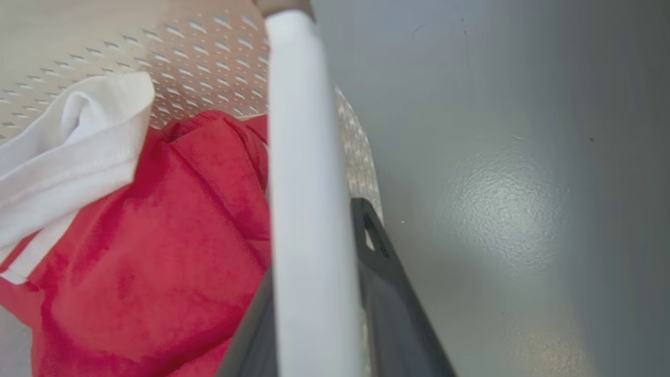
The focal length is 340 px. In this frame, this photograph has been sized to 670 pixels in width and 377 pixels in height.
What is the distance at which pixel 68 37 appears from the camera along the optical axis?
5.56 inches

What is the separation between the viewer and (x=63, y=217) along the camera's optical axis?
153mm

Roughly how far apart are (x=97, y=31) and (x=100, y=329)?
133 millimetres

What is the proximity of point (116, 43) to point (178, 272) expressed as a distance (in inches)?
4.30

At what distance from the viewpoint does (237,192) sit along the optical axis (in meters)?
0.14

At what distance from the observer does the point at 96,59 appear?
0.502 ft

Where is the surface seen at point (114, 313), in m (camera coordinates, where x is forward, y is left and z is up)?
(0.142, 0.096, -0.054)

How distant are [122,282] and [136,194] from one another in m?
0.04

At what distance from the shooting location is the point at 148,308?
5.52 inches

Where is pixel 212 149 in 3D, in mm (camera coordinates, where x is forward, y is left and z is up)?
(150, 55, 18)

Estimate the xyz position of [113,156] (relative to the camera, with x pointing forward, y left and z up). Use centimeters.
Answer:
(14.0, 9.6, 1.4)

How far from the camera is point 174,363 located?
144mm

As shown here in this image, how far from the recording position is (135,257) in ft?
0.47

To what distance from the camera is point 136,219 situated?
14.6 cm

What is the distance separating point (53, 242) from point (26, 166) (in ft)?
0.14

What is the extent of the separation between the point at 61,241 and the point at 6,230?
2.2 centimetres

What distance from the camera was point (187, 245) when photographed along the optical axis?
139 millimetres

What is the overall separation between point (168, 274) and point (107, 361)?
5.4 cm
